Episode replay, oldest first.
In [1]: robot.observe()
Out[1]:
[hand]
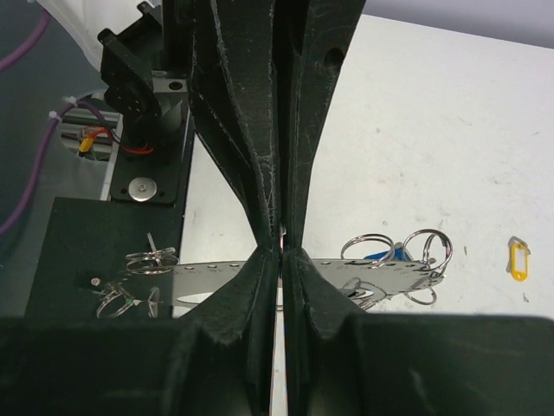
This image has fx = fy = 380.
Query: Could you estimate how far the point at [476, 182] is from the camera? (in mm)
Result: 509 mm
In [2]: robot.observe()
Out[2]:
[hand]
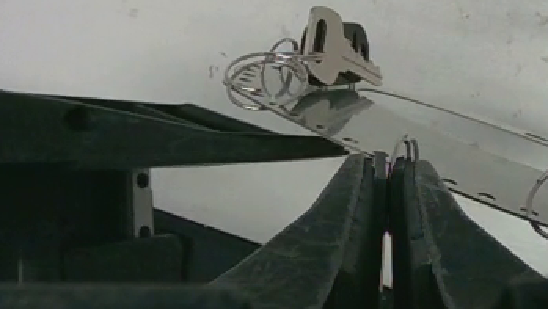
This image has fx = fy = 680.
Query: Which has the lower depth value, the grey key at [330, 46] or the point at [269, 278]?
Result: the point at [269, 278]
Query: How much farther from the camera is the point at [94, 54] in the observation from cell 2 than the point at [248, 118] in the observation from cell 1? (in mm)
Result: 417 mm
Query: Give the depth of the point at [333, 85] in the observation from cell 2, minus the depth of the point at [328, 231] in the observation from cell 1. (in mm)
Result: -244 mm
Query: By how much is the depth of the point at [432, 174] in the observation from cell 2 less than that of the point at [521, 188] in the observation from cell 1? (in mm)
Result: 395 mm
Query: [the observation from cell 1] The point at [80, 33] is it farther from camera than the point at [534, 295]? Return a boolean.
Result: false
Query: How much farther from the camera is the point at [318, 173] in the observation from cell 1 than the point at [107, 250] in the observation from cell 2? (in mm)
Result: 237 mm
